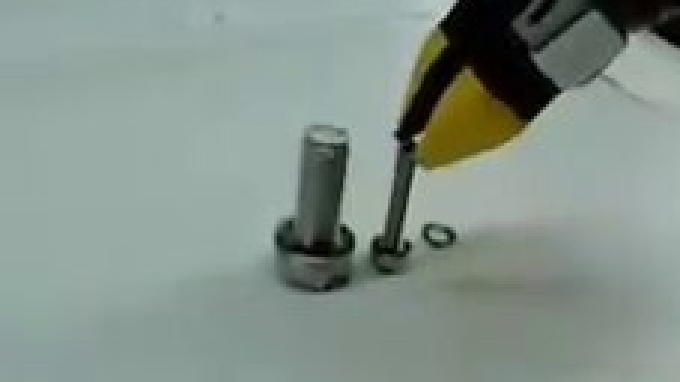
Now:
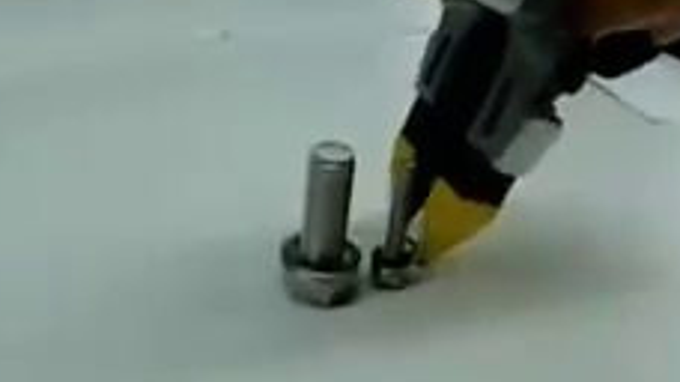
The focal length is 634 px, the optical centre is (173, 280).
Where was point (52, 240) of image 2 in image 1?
[43, 226]
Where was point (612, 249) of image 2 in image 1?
[609, 234]
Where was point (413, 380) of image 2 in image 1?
[407, 365]
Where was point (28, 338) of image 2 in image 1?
[19, 325]
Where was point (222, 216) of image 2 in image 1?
[214, 201]
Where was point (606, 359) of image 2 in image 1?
[603, 345]
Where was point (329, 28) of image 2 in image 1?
[324, 12]
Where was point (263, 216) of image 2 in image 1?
[257, 200]
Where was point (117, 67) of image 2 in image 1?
[110, 52]
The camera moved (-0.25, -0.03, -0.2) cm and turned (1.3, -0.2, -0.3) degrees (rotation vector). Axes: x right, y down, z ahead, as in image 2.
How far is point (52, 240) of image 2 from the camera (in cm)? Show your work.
In image 1: (43, 226)
Lens distortion: small
Corrected for the turn = (43, 226) rotated by (-1.3, 0.2, 0.3) degrees = (46, 240)
Disparity in x = 46 - 52 = -6 px, too small to triangulate
Depth by eye ~ 32.4 cm
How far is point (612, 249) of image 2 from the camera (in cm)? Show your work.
In image 1: (609, 234)
Lens distortion: too large to triangulate
Depth by eye ~ 30.1 cm
